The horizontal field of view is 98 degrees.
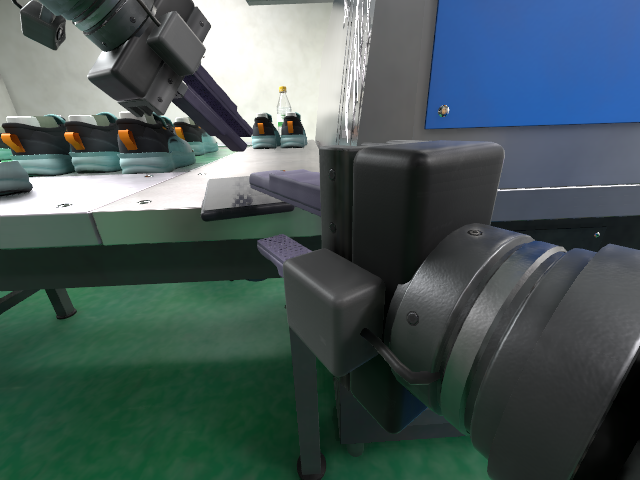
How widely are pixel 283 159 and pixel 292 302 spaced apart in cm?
53.2

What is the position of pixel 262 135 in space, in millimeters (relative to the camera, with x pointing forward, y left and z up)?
(852, 175, 318)

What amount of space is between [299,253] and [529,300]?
0.493 ft

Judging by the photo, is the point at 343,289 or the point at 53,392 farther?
the point at 53,392

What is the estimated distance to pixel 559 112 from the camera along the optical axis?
0.257m

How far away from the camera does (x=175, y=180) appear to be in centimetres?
39.4

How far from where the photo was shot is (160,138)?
49.9 centimetres

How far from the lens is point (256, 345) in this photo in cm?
118.4

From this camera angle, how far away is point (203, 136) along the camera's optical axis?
87.0 centimetres

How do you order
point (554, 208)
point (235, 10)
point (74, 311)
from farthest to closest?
1. point (235, 10)
2. point (74, 311)
3. point (554, 208)

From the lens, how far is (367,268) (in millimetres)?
98

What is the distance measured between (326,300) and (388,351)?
2.3 centimetres

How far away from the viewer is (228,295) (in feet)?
5.058

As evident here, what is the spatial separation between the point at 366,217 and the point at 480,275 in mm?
37

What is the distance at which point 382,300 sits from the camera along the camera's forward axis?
92 mm

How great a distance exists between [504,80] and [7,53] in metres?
5.105

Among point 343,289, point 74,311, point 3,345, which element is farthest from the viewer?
point 74,311

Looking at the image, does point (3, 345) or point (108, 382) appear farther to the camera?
point (3, 345)

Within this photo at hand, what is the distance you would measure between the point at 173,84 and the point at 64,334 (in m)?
1.567

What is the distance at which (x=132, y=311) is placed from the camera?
4.696 feet

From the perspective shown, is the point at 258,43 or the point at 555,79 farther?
the point at 258,43

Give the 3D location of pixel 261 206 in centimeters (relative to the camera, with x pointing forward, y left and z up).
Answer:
(22.4, 4.7, 2.7)

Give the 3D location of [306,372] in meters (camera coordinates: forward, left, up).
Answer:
(0.594, 0.029, -0.281)
